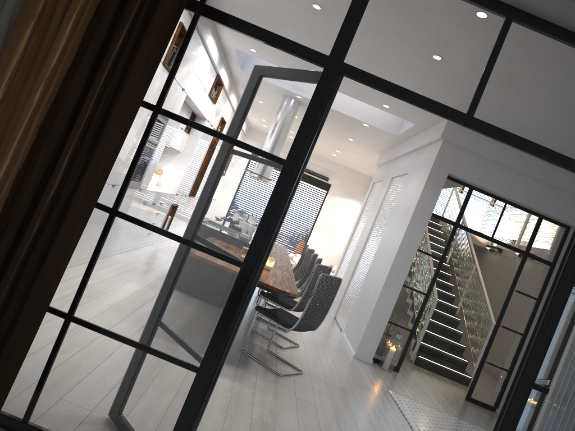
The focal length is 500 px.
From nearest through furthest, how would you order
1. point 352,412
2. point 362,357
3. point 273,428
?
point 273,428
point 352,412
point 362,357

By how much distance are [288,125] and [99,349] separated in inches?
53.0

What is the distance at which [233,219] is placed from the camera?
7.56 ft

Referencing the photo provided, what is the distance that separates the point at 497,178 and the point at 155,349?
18.1 feet

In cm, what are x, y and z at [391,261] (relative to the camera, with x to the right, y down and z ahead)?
(138, 78, 658)

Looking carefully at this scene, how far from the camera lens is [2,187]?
197 centimetres

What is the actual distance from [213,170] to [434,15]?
4.15 feet

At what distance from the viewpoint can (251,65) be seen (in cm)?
231

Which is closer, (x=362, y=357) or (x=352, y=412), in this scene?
(x=352, y=412)

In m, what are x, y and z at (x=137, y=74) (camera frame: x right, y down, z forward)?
(-0.58, -0.49, 1.93)

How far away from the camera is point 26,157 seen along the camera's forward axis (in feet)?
6.54

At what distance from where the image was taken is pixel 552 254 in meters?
6.74

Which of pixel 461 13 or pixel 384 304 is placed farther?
pixel 384 304

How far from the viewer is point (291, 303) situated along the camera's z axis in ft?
19.1

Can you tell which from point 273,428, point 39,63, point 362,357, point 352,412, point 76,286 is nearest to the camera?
point 39,63

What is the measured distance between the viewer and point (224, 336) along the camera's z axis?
2.28 m

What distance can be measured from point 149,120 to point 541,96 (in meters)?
1.83

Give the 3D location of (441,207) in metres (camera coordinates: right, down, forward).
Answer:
(2.08, 0.07, 6.72)

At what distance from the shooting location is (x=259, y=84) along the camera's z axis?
2.31 m

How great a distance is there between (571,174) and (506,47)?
4.97 meters

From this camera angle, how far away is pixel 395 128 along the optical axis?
853cm

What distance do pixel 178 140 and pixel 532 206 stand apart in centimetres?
566

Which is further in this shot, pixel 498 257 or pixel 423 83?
pixel 498 257
